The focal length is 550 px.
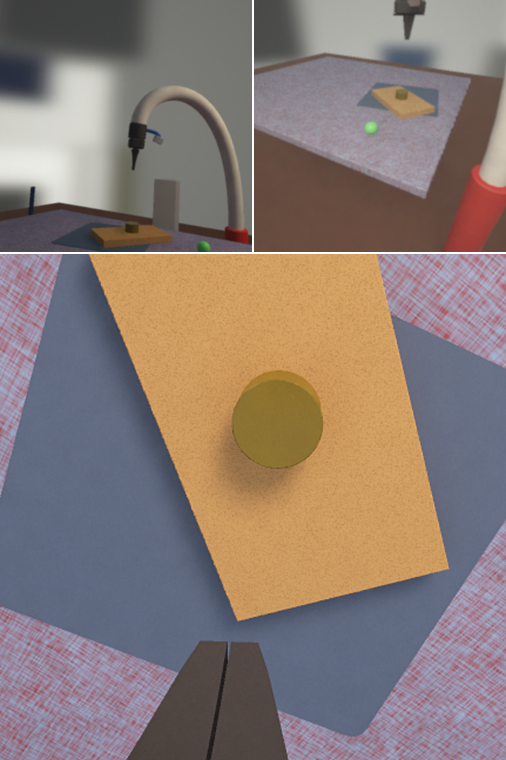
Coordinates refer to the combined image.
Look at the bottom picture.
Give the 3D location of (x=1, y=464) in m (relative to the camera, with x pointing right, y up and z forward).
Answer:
(-0.173, 0.029, 0.385)

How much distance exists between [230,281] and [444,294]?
126mm

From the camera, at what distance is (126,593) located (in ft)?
1.362

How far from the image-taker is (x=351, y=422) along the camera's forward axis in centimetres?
32.7

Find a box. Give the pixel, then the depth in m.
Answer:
[245,327], 0.311 m

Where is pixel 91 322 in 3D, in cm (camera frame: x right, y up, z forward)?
(-9.9, 11.3, 34.0)

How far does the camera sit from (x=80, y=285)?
0.332 metres

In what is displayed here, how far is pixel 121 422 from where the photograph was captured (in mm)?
363

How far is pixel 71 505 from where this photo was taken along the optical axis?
390 mm

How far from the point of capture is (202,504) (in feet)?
1.166

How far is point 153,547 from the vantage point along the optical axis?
39.8cm

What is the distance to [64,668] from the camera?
450 mm

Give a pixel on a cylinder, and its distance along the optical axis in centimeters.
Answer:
(277, 420), 29.9 centimeters
